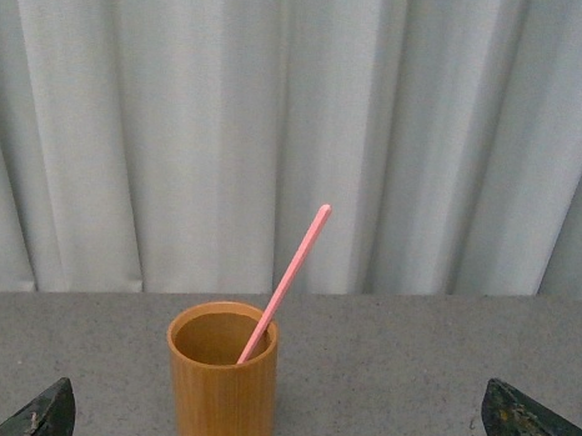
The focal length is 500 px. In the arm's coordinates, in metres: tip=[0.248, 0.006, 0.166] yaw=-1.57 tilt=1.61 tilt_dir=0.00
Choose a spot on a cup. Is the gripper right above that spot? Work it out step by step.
Cup: at (222, 397)
Where the gripper would land: below the picture
Offset right in the picture ~ -0.017 m
Offset up in the picture ~ 0.191 m
Picture right, in the arm's axes = (cos(yaw), sin(yaw)) = (cos(-1.57), sin(-1.57)) = (0.001, -1.000)
Picture up, in the arm's axes = (-sin(yaw), cos(yaw)) = (1.000, 0.001)
Move = offset right * picture right + offset up * picture up = -0.017 * (0.001, -1.000) + 0.191 * (1.000, 0.001) = (0.191, 0.017) m
New position = tip + move = (0.248, 0.006) + (0.191, 0.017) = (0.439, 0.023) m
Length of the move = sqrt(0.191**2 + 0.017**2) = 0.192 m
Lined up (within 0.02 m)? 0.192 >= 0.02, so no
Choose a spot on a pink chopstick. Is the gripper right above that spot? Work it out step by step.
Pink chopstick: at (325, 210)
Where the gripper would land: below the picture
Offset right in the picture ~ 0.060 m
Offset up in the picture ~ 0.261 m
Picture right, in the arm's axes = (cos(yaw), sin(yaw)) = (cos(-1.57), sin(-1.57)) = (0.001, -1.000)
Picture up, in the arm's axes = (-sin(yaw), cos(yaw)) = (1.000, 0.001)
Move = offset right * picture right + offset up * picture up = 0.060 * (0.001, -1.000) + 0.261 * (1.000, 0.001) = (0.261, -0.060) m
New position = tip + move = (0.248, 0.006) + (0.261, -0.060) = (0.509, -0.054) m
Length of the move = sqrt(0.261**2 + (-0.060)**2) = 0.268 m
Lined up (within 0.02 m)? 0.268 >= 0.02, so no
